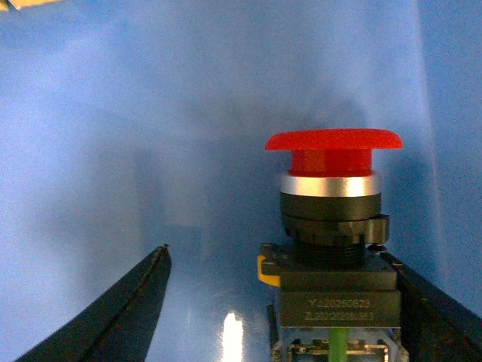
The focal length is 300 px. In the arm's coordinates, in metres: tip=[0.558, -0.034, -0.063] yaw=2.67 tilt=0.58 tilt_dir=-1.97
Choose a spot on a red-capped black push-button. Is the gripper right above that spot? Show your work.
Red-capped black push-button: at (331, 227)
Spot straight below the gripper: (267, 248)
Gap right in the image ≈ 0.016 m
Gap up in the image ≈ 0.009 m
Image right, in the arm's axes = (cos(yaw), sin(yaw)) = (cos(2.67), sin(2.67)) = (-0.891, 0.454)
Image up, in the arm's axes = (-sin(yaw), cos(yaw)) = (-0.454, -0.891)
Move = gap right * image right + gap up * image up = 0.016 * (-0.891, 0.454) + 0.009 * (-0.454, -0.891) = (-0.018, -0.001) m
Goal = tip + move = (0.558, -0.034) + (-0.018, -0.001) = (0.540, -0.035) m
Distance to move = sqrt((-0.018)^2 + (-0.001)^2) = 0.018 m
Lined up (within 0.02 m)? 0.018 < 0.02, so yes
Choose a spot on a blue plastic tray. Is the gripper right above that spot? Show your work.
Blue plastic tray: at (151, 113)
Spot straight below the gripper: (267, 248)
Gap right in the image ≈ -0.045 m
Gap up in the image ≈ 0.049 m
Image right, in the arm's axes = (cos(yaw), sin(yaw)) = (cos(2.67), sin(2.67)) = (-0.891, 0.454)
Image up, in the arm's axes = (-sin(yaw), cos(yaw)) = (-0.454, -0.891)
Move = gap right * image right + gap up * image up = -0.045 * (-0.891, 0.454) + 0.049 * (-0.454, -0.891) = (0.018, -0.064) m
Goal = tip + move = (0.558, -0.034) + (0.018, -0.064) = (0.576, -0.098) m
Distance to move = sqrt(0.018^2 + (-0.064)^2) = 0.066 m
Lined up (within 0.02 m)? 0.066 >= 0.02, so no
